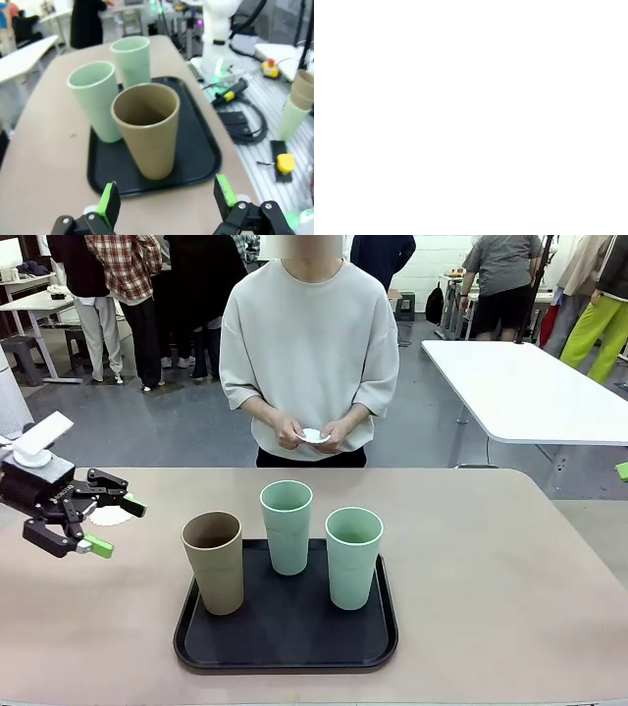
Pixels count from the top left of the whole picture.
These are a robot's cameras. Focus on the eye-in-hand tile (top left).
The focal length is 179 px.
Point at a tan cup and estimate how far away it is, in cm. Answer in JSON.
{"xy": [147, 129], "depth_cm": 19.7}
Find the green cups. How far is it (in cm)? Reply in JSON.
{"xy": [95, 100], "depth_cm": 28.4}
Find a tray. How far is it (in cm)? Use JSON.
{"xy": [196, 147], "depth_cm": 35.8}
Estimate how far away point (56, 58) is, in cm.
77.5
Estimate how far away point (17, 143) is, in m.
0.405
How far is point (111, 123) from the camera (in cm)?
34.1
